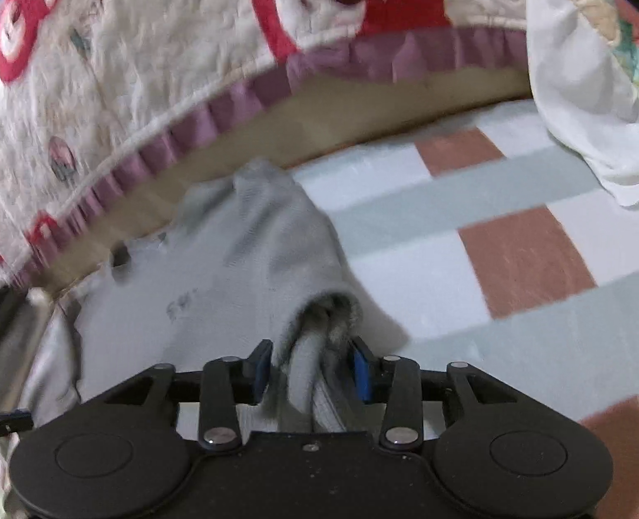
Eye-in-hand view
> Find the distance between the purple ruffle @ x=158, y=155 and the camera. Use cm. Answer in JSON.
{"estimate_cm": 31}
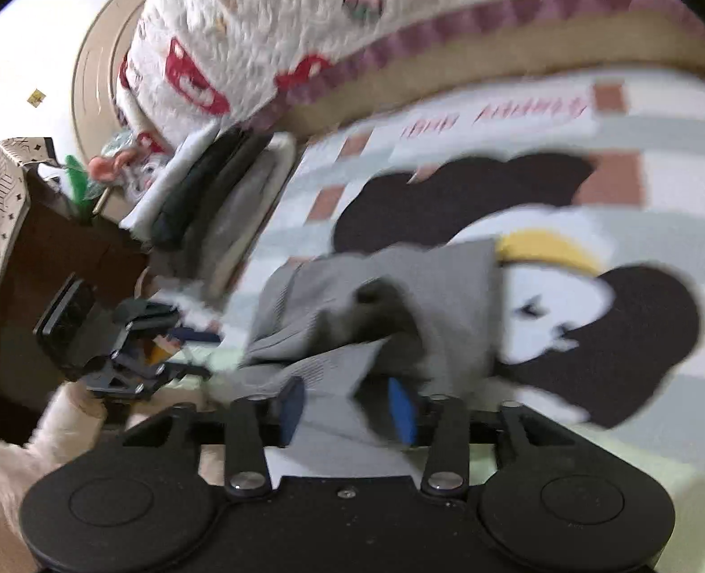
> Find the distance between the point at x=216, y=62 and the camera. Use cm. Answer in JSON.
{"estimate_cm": 53}
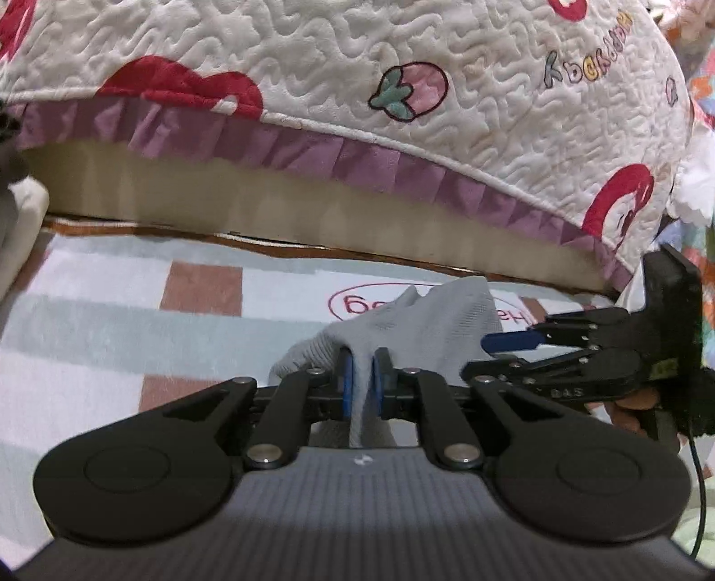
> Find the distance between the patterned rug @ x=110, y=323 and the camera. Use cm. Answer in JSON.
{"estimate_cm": 20}
